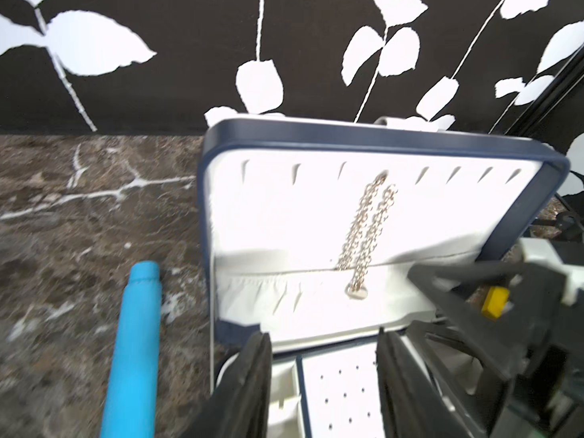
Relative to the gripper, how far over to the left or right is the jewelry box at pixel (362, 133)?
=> 2.2 centimetres to the right
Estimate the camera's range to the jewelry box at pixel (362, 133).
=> Approximately 15.0 centimetres
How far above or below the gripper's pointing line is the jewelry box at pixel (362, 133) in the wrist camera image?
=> 4.7 centimetres up
